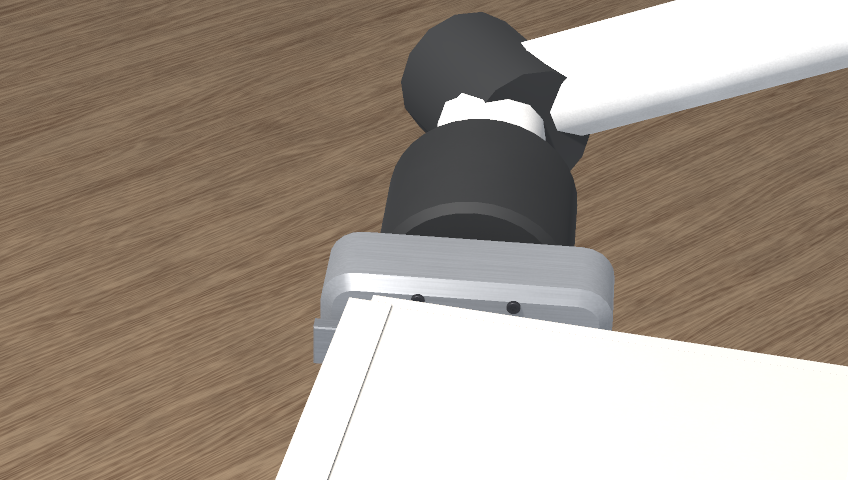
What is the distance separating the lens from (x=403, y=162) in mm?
869

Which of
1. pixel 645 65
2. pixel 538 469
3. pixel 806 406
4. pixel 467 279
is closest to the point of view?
pixel 538 469

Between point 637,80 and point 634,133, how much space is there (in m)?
2.19

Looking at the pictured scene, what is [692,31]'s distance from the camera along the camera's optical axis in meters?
0.90

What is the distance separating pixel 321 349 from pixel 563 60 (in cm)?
18.4

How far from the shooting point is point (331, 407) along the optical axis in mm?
453

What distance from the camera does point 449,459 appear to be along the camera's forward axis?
441mm

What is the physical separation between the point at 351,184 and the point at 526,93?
6.512ft

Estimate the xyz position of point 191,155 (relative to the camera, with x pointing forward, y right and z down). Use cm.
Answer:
(292.9, -30.3, -11.0)

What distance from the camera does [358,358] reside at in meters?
0.47

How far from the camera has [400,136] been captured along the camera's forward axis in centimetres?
302.7

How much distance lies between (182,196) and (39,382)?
1.532 ft

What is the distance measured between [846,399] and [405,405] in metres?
0.09

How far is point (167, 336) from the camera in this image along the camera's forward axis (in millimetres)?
2527

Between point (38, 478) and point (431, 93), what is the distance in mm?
1420

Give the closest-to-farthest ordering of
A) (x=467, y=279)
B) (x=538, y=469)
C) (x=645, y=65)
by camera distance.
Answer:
(x=538, y=469) → (x=467, y=279) → (x=645, y=65)

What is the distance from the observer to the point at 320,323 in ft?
2.63

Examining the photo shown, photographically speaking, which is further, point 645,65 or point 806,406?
point 645,65

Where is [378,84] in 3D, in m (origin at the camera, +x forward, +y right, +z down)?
(3.169, -0.064, -0.219)

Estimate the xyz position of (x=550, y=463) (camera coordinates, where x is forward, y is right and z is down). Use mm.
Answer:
(443, 25, 44)

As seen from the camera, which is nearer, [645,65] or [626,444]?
[626,444]

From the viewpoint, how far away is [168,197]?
2821 mm
